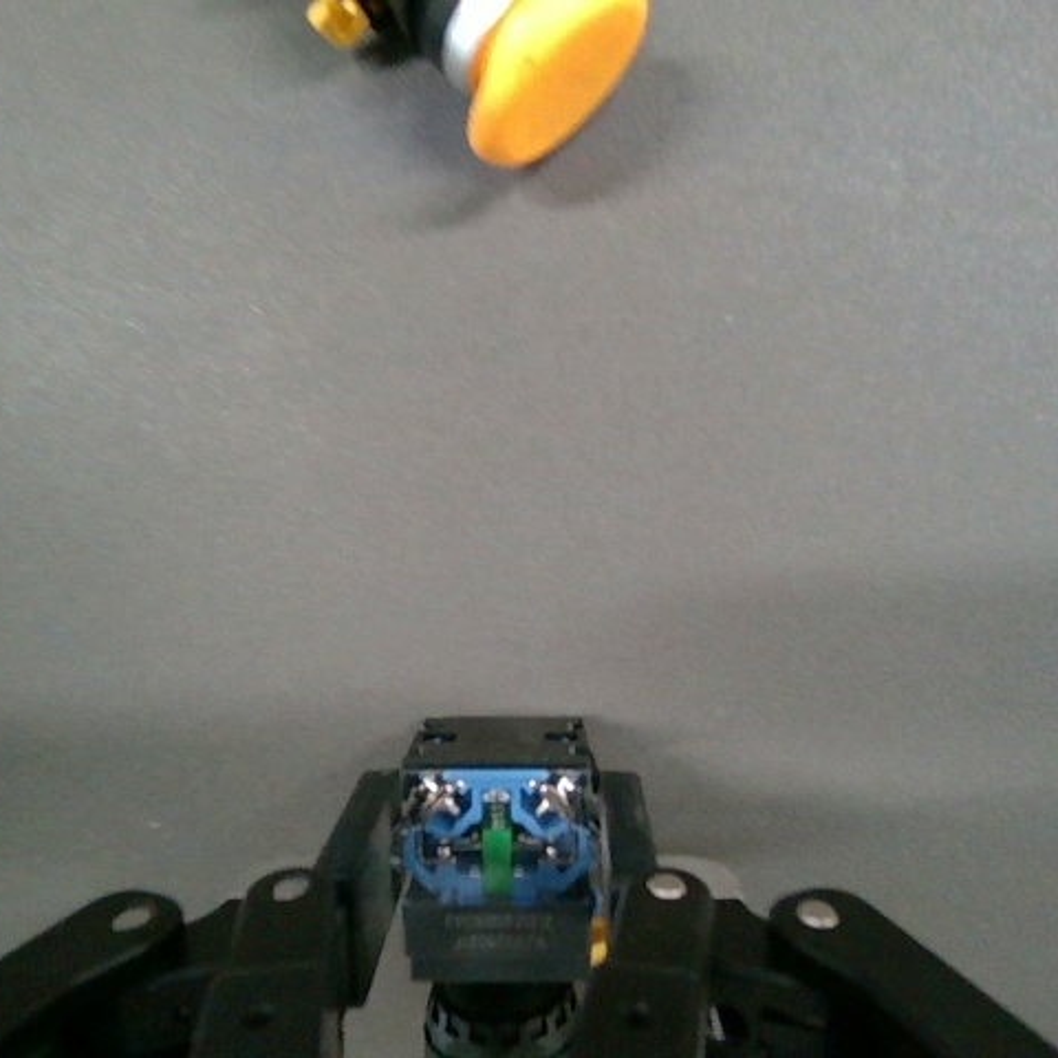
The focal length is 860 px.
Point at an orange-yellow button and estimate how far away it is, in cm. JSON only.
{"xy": [554, 60], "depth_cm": 13.5}
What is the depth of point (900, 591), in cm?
16.9
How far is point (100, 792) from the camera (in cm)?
17.6
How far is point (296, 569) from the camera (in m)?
0.171
